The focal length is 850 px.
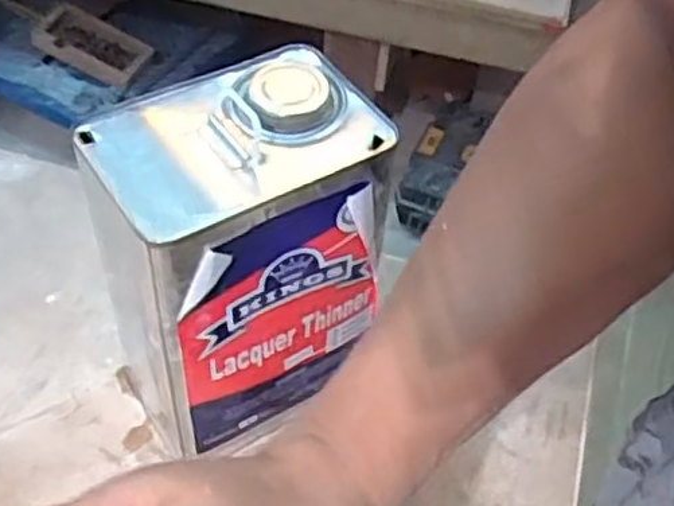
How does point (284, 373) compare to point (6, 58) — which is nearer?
point (284, 373)

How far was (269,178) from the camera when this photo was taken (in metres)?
0.453

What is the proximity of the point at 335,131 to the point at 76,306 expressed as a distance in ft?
0.995

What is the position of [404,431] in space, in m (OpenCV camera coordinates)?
(0.020, 0.052, 0.247)

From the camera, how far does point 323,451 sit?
0.236 metres

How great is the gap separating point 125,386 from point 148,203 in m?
0.245

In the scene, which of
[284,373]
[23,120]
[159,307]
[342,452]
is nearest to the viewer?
[342,452]

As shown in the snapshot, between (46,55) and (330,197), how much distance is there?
1513 millimetres

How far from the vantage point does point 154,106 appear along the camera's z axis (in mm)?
475

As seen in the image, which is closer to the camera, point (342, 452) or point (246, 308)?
point (342, 452)

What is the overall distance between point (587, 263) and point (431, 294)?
0.179 feet

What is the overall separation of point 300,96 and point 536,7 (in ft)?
3.227

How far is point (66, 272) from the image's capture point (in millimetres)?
697

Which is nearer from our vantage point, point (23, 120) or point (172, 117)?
point (172, 117)

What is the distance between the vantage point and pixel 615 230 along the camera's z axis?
287 mm

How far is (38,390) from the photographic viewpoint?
626 millimetres

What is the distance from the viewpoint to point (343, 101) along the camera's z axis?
49.0cm

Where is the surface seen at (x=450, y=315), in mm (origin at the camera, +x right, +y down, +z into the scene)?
(36, 20, 270)

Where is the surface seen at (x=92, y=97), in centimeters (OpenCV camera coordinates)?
(-48.7, -31.0, 171.5)

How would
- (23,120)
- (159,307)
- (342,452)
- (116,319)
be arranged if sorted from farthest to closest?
(23,120) > (116,319) > (159,307) > (342,452)

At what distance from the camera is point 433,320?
268 millimetres

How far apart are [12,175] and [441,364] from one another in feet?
2.004

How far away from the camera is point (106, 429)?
61.4 centimetres
